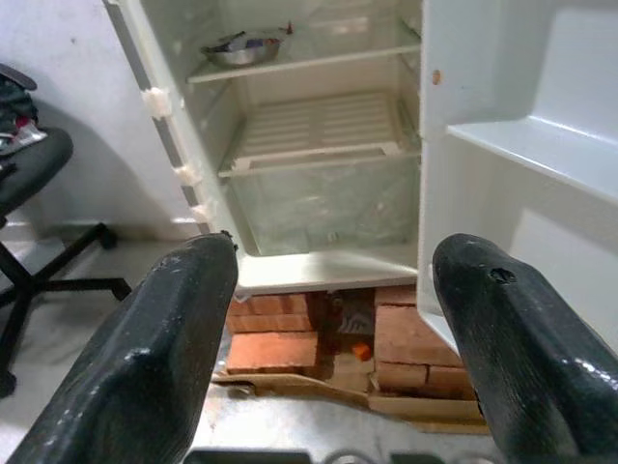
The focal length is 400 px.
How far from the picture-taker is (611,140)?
1.098ft

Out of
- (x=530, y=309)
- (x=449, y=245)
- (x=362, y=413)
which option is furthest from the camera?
(x=362, y=413)

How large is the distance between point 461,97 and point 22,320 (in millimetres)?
1228

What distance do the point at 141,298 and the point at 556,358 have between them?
6.6 cm

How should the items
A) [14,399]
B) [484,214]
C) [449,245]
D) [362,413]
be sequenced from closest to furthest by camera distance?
1. [449,245]
2. [484,214]
3. [362,413]
4. [14,399]

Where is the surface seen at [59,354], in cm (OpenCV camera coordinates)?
(-67.2, 32.6, 103.1)

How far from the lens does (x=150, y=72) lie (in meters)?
0.528

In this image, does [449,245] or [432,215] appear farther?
[432,215]

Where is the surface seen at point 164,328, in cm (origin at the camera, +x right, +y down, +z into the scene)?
(-2.3, 1.5, 6.0)

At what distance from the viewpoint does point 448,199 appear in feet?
1.556

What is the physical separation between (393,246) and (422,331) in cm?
18.3

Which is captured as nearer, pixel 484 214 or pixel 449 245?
pixel 449 245

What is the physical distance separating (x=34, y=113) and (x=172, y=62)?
0.665 metres

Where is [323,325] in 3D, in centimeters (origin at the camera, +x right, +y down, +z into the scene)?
(3.0, 22.5, 94.0)

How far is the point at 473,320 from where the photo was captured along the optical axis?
0.081m

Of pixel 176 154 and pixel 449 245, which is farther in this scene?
pixel 176 154

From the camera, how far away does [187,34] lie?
61.2 cm

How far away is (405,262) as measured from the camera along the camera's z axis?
2.580 ft

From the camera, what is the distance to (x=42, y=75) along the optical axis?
3.397ft

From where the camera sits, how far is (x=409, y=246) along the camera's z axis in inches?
32.08

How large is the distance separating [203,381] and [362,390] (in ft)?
2.708

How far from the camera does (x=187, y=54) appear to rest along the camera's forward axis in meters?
0.608

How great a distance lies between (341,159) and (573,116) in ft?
1.250
